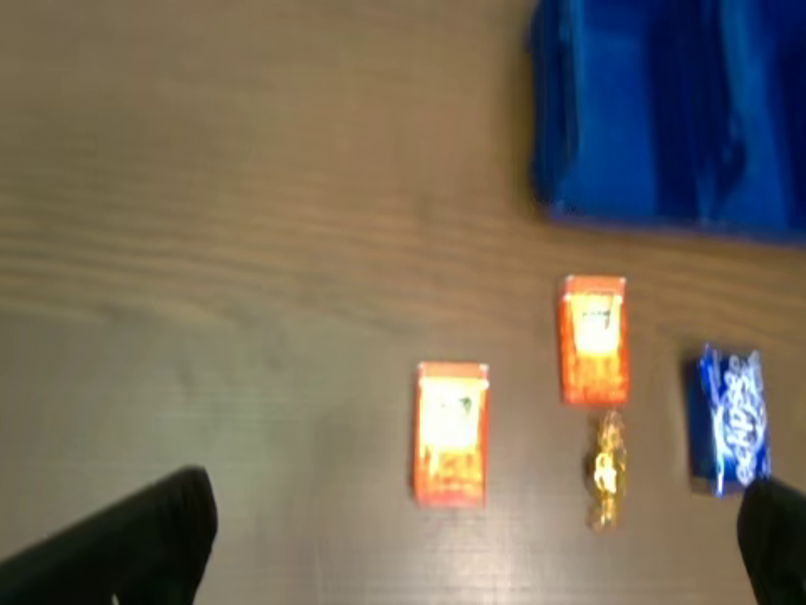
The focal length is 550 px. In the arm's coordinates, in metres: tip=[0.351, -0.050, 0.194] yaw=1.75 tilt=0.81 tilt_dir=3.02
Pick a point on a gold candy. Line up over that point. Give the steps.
Gold candy: at (608, 459)
Spot straight below the gripper: (372, 479)
Gap right in the picture ≈ 0.132 m
Gap up in the picture ≈ 0.015 m
Picture right, in the arm's axes = (cos(yaw), sin(yaw)) = (cos(1.75), sin(1.75)) = (-0.178, 0.984)
Picture up, in the arm's axes = (-sin(yaw), cos(yaw)) = (-0.984, -0.178)
Move = gap right × picture right + gap up × picture up = 0.132 × (-0.178, 0.984) + 0.015 × (-0.984, -0.178) = (-0.038, 0.127) m
Target = tip + move = (0.351, -0.050) + (-0.038, 0.127) = (0.313, 0.077) m
Distance to move = √((-0.038)² + 0.127²) = 0.133 m
Lined up already (within 0.02 m)? 0.133 ≥ 0.02, so no
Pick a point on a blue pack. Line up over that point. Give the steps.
Blue pack: at (729, 414)
Spot straight below the gripper: (372, 479)
Gap right in the picture ≈ 0.196 m
Gap up in the picture ≈ 0.042 m
Picture right, in the arm's axes = (cos(yaw), sin(yaw)) = (cos(1.75), sin(1.75)) = (-0.178, 0.984)
Picture up, in the arm's axes = (-sin(yaw), cos(yaw)) = (-0.984, -0.178)
Move = gap right × picture right + gap up × picture up = 0.196 × (-0.178, 0.984) + 0.042 × (-0.984, -0.178) = (-0.076, 0.185) m
Target = tip + move = (0.351, -0.050) + (-0.076, 0.185) = (0.275, 0.135) m
Distance to move = √((-0.076)² + 0.185²) = 0.200 m
Lined up already (within 0.02 m)? 0.200 ≥ 0.02, so no
